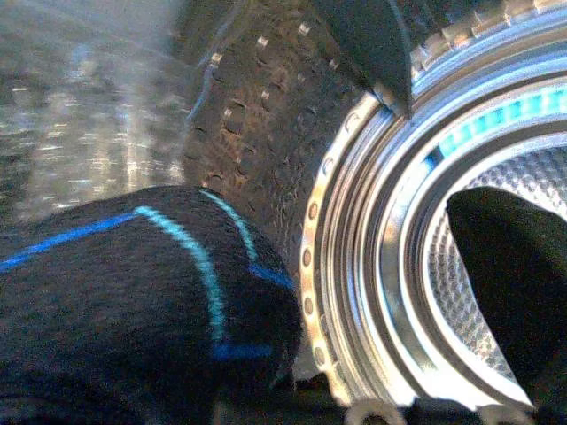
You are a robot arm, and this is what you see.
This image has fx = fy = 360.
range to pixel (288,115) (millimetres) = 385
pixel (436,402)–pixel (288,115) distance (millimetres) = 348
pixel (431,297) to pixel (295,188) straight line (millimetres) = 230
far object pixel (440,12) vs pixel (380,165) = pixel (380,165)
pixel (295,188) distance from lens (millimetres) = 427
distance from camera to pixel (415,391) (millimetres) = 446
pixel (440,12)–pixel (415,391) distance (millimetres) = 448
